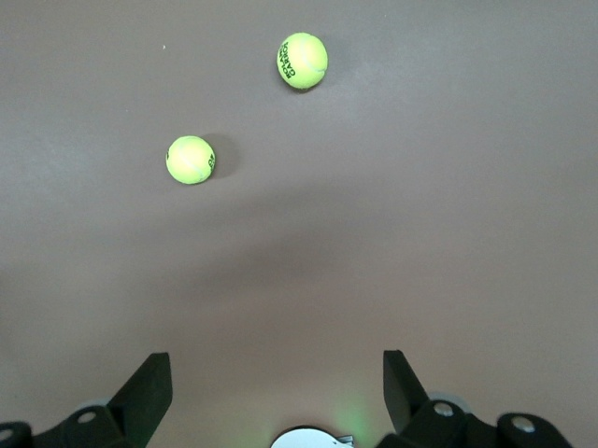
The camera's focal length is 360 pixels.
### For this image, determine the depth of the surface at (x=476, y=244). Report lengths in cm. No need to be exact. Answer in JSON.
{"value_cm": 58}

### Tell me how much more distant the bench @ (x=420, y=234) is than the surface at (x=403, y=399). Report lengths in cm. No need to be exact. Answer in JSON.
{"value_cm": 46}

### How far is the surface at (x=400, y=75) from where the picture was taken? Report lengths in cm. No need to be exact. Answer in JSON.
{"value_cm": 52}

